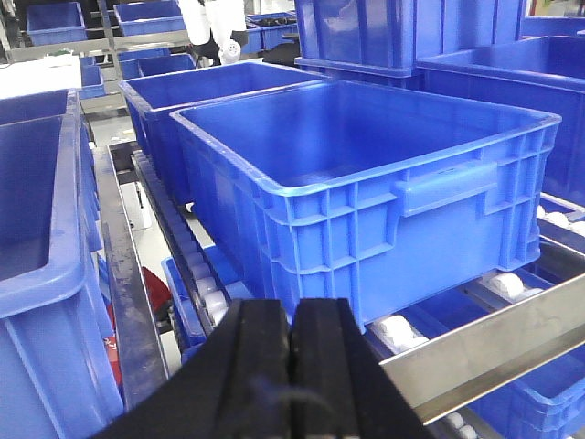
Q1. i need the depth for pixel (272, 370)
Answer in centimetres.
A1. Depth: 8.9 cm.

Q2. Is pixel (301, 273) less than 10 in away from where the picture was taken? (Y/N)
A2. N

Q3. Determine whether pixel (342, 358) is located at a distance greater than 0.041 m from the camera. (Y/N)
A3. Y

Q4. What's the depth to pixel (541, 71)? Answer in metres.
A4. Roughly 0.987 m from the viewpoint.

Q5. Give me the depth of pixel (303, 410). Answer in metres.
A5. Roughly 0.077 m from the viewpoint.

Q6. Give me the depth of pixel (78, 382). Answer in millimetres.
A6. Estimated at 272 mm.

